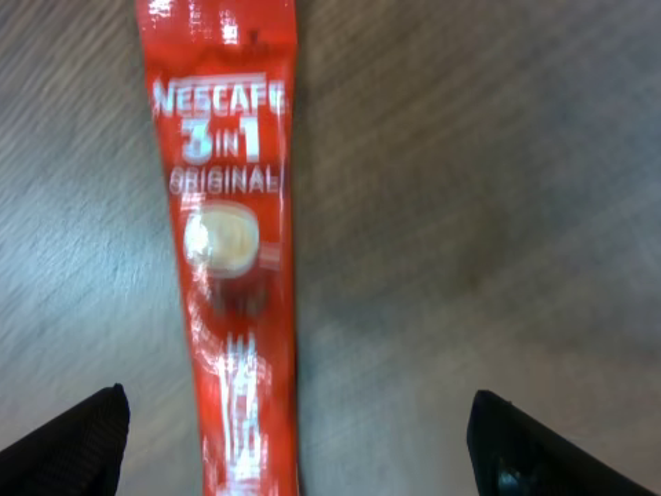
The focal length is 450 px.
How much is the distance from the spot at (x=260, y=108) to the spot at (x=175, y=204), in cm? about 2.9 centimeters
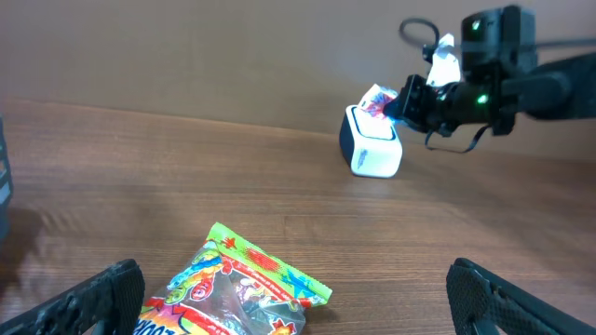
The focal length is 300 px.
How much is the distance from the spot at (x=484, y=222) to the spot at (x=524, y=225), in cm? about 8.0 centimeters
